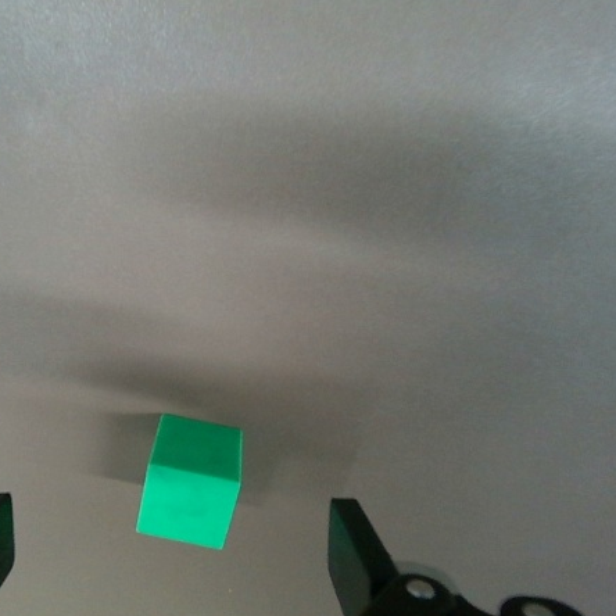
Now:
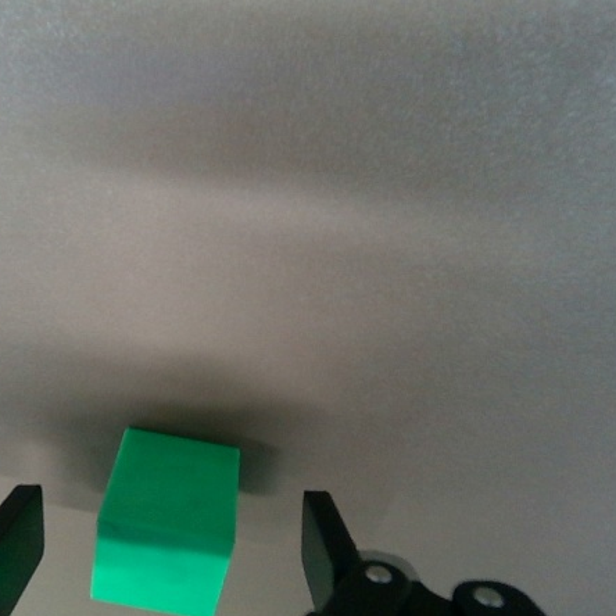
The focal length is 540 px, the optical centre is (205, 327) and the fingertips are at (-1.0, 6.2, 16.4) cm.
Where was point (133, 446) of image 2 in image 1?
[168, 425]
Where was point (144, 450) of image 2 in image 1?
[176, 427]
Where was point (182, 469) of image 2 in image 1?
[204, 439]
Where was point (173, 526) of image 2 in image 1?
[201, 471]
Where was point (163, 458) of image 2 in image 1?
[190, 433]
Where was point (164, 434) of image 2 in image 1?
[189, 419]
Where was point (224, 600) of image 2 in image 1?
[231, 535]
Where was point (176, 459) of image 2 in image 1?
[200, 434]
